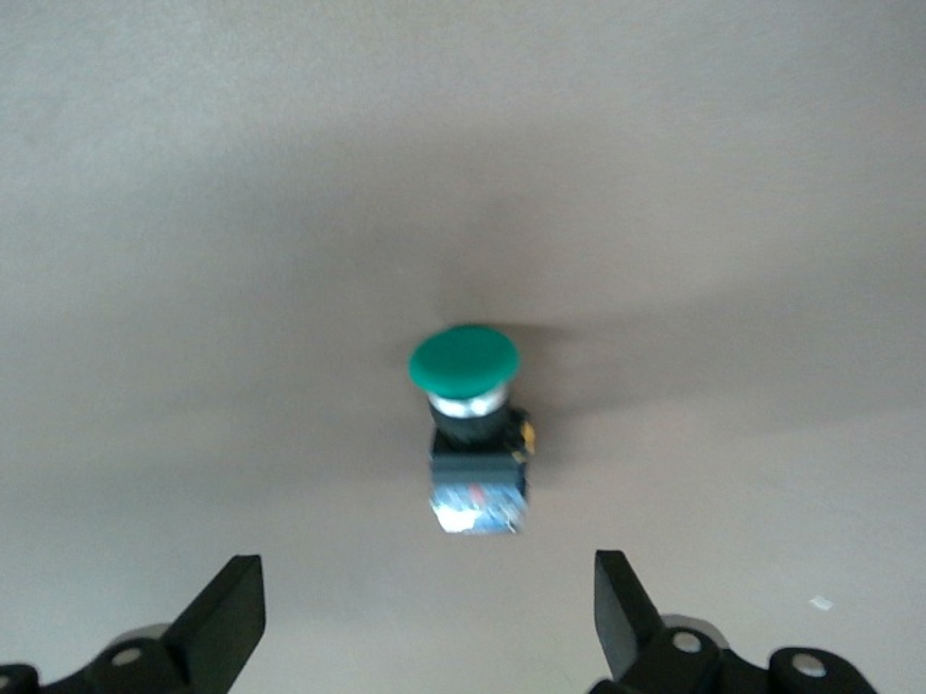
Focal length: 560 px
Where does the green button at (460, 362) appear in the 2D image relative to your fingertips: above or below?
In the 2D image, the green button at (460, 362) is above the fingertips.
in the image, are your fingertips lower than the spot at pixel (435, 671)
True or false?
False.
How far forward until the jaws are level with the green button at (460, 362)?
To be level with the green button at (460, 362), the gripper must still advance 0.031 m.
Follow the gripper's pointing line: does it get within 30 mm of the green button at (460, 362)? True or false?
False
